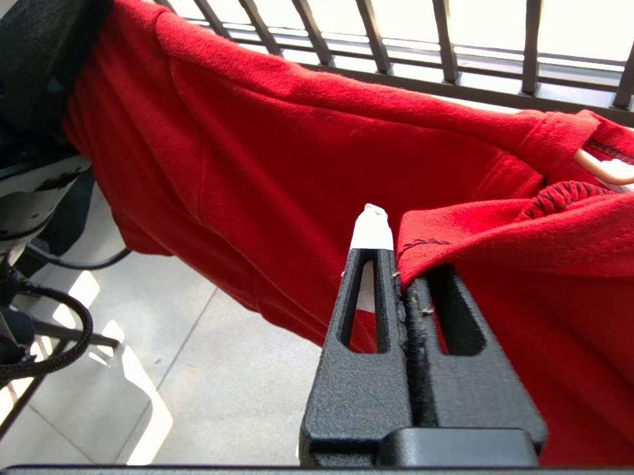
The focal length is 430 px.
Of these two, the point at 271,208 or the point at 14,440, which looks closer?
the point at 271,208

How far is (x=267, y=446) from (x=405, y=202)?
0.867 meters

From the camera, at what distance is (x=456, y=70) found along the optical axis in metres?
0.669

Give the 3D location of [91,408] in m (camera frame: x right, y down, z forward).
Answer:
(-0.545, 0.418, 1.089)

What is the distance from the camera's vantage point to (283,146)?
0.153 meters

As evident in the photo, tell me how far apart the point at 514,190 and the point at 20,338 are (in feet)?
1.021

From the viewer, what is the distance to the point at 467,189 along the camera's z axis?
0.458ft

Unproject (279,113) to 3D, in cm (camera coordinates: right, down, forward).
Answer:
(-1.2, -4.2, 14.7)

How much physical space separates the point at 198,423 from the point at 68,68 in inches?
37.04

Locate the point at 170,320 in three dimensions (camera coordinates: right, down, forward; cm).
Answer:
(-36.1, 21.0, 110.5)

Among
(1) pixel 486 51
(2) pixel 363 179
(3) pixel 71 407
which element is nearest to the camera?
(2) pixel 363 179

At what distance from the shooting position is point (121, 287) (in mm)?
1212

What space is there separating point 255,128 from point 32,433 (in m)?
1.303

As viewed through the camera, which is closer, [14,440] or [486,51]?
[486,51]

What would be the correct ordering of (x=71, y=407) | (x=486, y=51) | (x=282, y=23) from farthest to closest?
(x=71, y=407)
(x=282, y=23)
(x=486, y=51)

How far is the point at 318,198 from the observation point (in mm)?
150

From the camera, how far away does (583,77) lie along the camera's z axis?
586 millimetres

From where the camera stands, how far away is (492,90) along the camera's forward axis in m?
0.645

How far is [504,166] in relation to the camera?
0.440 feet

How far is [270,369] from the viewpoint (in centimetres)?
94.7

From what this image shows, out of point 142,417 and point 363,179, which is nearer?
point 363,179

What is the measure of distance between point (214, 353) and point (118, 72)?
0.928 m

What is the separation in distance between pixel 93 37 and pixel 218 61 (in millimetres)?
52
